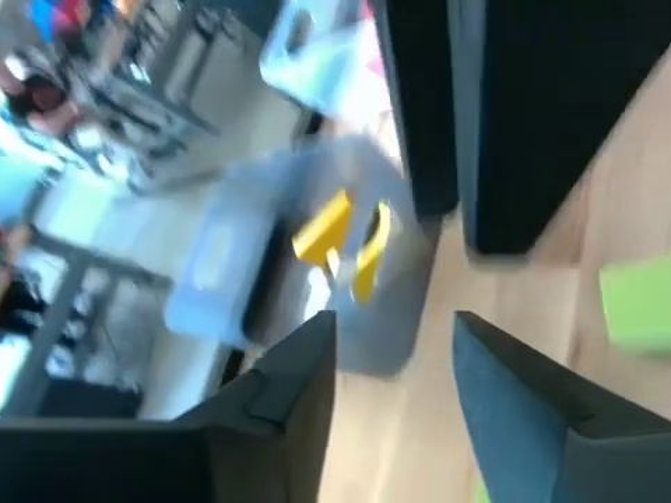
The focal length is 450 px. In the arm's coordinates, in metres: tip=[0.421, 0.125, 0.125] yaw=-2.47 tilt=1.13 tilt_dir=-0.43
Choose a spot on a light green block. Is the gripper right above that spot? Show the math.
Light green block: pixel (659, 302)
Spot straight below the gripper: (611, 429)
Error right in the picture: about 0.040 m
Error up in the picture: about 0.034 m
Picture right, in the arm's axes = (cos(yaw), sin(yaw)) = (cos(-2.47), sin(-2.47)) = (-0.783, -0.622)
Picture up, in the arm's axes = (-sin(yaw), cos(yaw)) = (0.622, -0.783)
Move = error right * picture right + error up * picture up = 0.040 * (-0.783, -0.622) + 0.034 * (0.622, -0.783) = (-0.010, -0.052) m
Target = tip + move = (0.421, 0.125) + (-0.010, -0.052) = (0.411, 0.073) m
Length of the move = sqrt((-0.010)^2 + (-0.052)^2) = 0.053 m
Lined up (within 0.02 m)? 0.053 >= 0.02, so no
